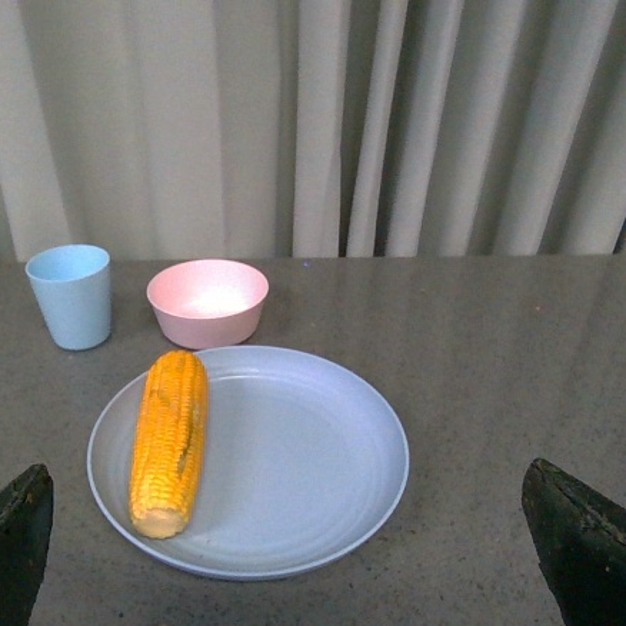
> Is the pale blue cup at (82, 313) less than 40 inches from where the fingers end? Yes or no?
Yes
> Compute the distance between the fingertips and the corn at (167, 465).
10.6 inches
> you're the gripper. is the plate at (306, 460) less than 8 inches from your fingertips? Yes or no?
No
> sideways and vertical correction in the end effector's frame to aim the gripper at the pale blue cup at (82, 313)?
Left: 6.0 inches, down: 6.4 inches
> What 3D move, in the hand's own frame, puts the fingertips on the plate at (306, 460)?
Right: 1.6 inches, down: 8.2 inches, forward: 9.6 inches
